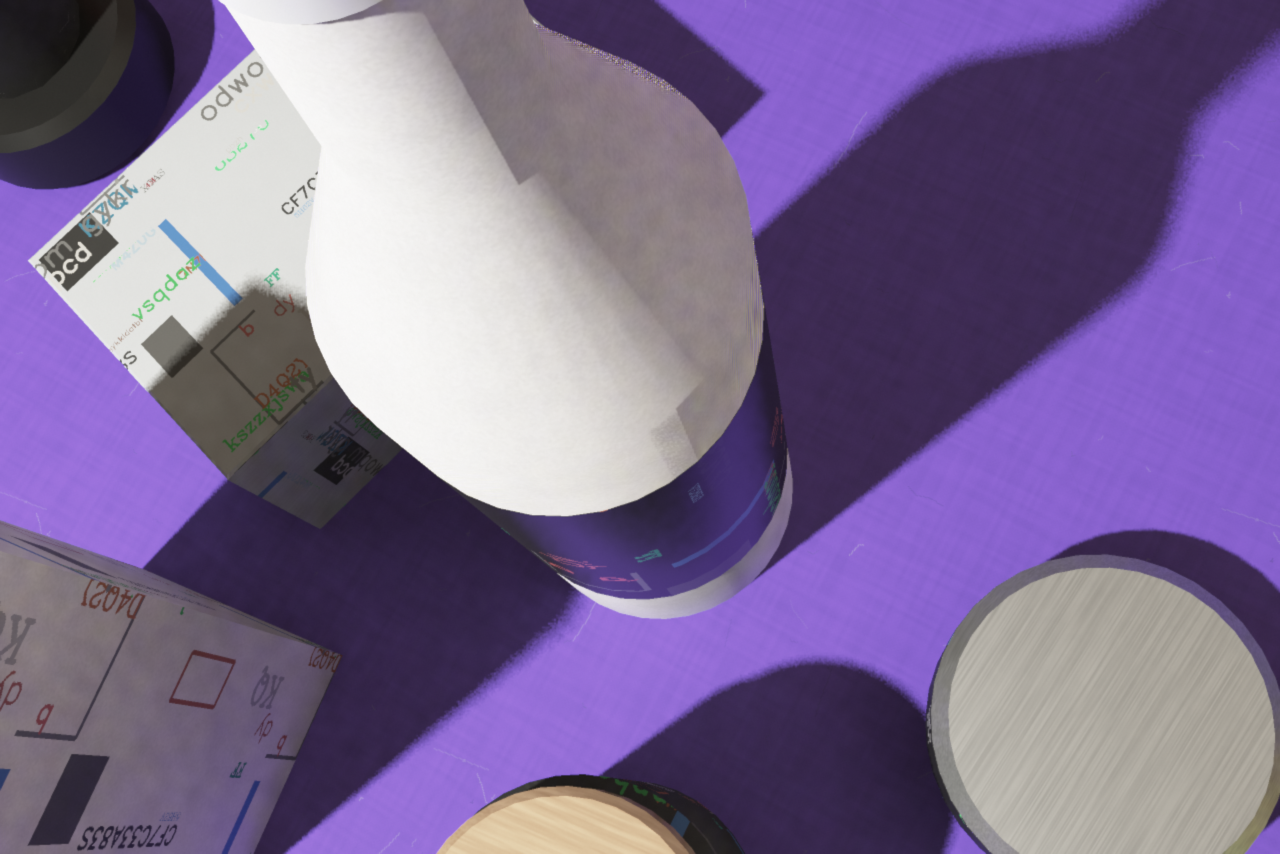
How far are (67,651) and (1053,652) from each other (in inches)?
8.98

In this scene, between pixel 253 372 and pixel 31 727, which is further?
pixel 253 372

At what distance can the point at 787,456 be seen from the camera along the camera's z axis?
0.378 metres

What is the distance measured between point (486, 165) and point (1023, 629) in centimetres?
23.0

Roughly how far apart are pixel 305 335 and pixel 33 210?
15.8 cm

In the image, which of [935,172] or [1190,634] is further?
[935,172]

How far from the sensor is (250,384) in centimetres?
36.9

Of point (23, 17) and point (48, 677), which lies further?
point (23, 17)

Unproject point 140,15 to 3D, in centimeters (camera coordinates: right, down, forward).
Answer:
(-15.7, -12.9, 45.2)

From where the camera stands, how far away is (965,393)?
0.413 meters

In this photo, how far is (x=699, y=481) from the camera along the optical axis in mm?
276

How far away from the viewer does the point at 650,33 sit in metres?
0.456

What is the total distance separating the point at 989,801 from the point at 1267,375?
0.487 ft

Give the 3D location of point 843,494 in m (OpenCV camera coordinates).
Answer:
(0.058, 0.019, 0.410)

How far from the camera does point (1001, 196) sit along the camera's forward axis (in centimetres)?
42.7

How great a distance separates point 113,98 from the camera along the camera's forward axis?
44.4cm

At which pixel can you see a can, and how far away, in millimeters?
(1105, 716), 352 millimeters

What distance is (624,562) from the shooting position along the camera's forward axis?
12.44 inches
